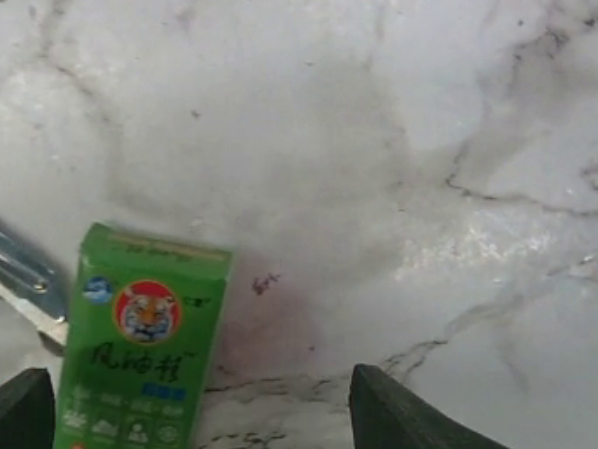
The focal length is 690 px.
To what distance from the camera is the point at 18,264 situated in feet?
0.54

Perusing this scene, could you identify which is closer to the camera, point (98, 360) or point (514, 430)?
point (98, 360)

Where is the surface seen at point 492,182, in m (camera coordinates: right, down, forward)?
(0.045, -0.010, 0.170)

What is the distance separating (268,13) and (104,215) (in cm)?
6.2

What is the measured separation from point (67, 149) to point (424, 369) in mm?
105

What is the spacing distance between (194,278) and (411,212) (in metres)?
0.06

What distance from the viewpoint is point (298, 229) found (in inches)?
6.69

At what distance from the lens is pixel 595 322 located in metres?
0.18

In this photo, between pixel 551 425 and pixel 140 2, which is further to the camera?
pixel 551 425

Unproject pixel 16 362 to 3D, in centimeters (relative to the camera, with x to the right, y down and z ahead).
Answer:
(-7.5, 3.6, 17.3)

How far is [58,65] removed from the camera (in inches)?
6.35

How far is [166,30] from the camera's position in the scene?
161 millimetres

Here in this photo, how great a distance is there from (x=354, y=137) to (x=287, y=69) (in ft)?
0.07

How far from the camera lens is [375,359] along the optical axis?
176 millimetres

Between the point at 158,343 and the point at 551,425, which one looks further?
the point at 551,425

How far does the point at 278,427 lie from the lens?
0.18m

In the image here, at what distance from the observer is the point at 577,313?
17.6cm

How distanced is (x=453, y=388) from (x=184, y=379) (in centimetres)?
7.0

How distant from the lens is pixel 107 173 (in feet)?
0.54

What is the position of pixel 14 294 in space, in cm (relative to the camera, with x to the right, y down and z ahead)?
(-7.2, 1.8, 16.8)
